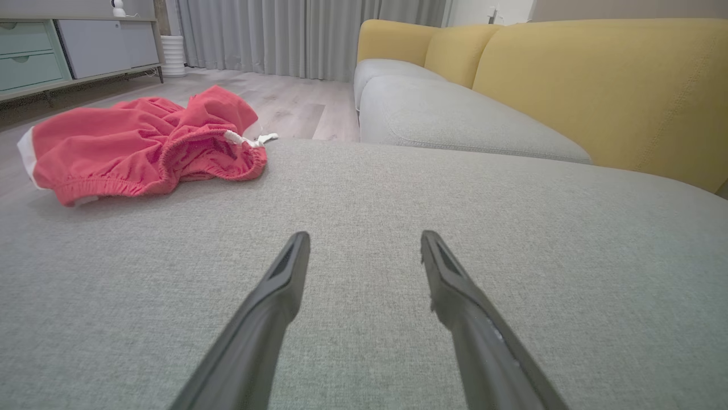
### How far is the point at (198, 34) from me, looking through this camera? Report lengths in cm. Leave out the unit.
318.7

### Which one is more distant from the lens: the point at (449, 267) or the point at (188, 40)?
point at (188, 40)

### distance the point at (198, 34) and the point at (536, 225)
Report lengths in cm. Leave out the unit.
421.9

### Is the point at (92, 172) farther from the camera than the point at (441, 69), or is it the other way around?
point at (441, 69)

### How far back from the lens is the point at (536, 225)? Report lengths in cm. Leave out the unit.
26.8

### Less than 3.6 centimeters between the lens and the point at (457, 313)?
no

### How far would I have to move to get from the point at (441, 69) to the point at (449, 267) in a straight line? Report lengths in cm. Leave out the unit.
234.1

